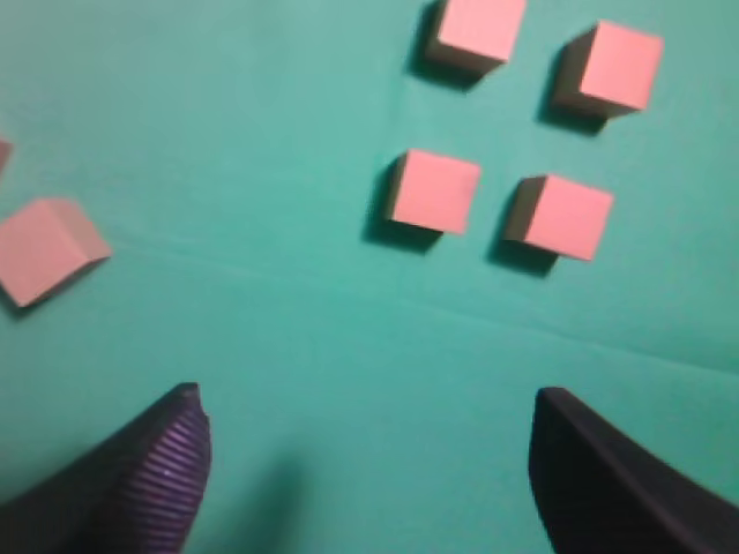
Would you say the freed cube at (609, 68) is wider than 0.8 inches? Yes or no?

Yes.

